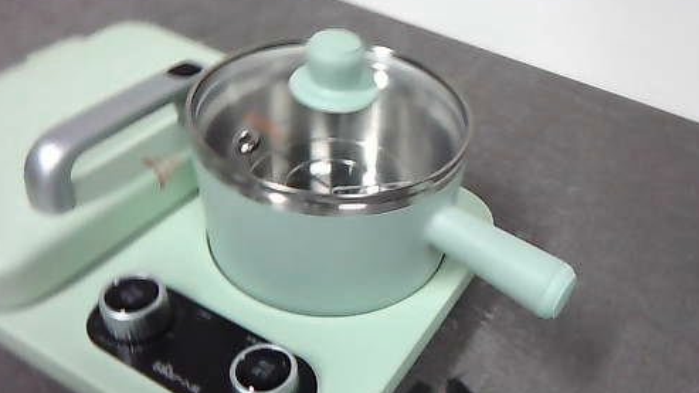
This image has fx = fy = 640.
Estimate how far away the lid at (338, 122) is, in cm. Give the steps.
Real size ≈ 15.6 cm
Opposite edges: (189, 122), (468, 122)
Size in pixels = 468 - 189 = 279 px
Distance from the camera = focal length * real size / size in pixels = 640 * 15.6 / 279 = 35.8 cm
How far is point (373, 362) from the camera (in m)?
0.355
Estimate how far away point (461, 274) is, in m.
0.413
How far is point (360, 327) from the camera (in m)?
0.370
